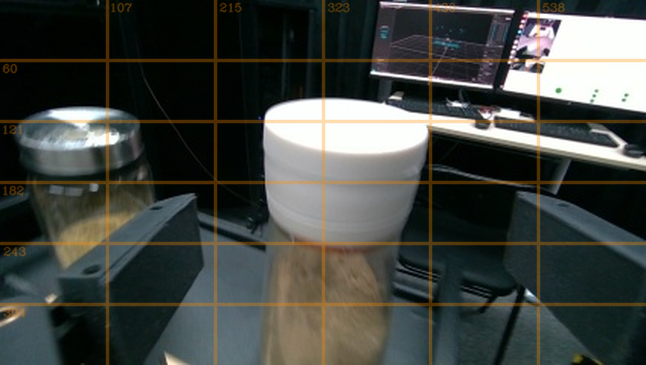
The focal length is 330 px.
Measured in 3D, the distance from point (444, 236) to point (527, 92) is 3.9 feet.
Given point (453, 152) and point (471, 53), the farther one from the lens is point (453, 152).
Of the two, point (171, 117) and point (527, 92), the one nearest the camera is point (171, 117).
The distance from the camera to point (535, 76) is 5.8 feet.
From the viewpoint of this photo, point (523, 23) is 5.6 feet away.
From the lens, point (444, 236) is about 3.8 feet away.
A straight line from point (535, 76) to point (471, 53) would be 1.2 feet long.
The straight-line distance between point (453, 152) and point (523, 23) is 2.7 feet.
